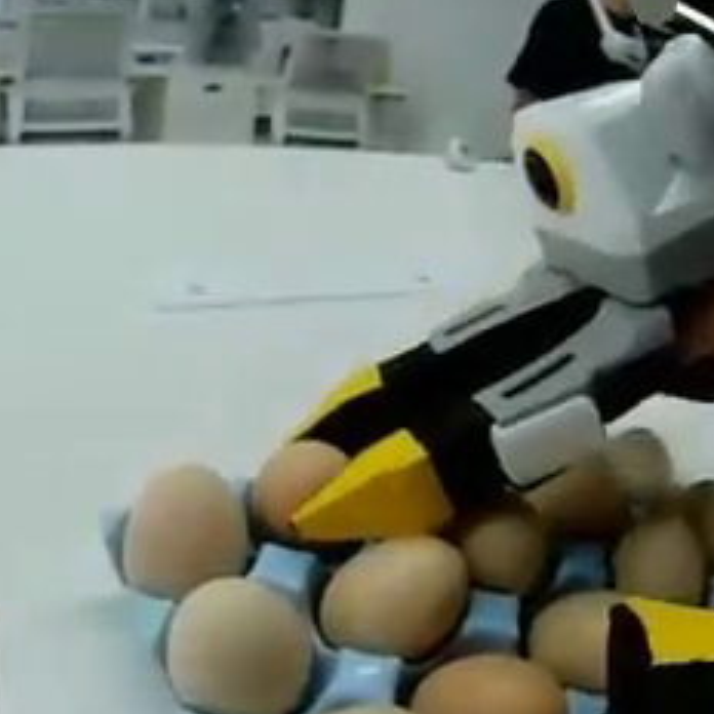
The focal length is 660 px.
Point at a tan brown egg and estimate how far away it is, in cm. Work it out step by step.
Position in the image: (186, 521)
Endpoints: (127, 532), (247, 532)
Span in the image = 247 - 127 = 120 px
True span ~ 3.8 cm
Depth = focal length * true span / span in the image = 660 * 3.8 / 120 = 20.9 cm
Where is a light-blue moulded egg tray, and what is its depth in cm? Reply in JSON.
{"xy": [349, 675], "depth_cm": 15.9}
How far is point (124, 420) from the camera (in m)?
0.320
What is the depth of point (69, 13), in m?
2.121
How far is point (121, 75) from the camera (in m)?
2.332
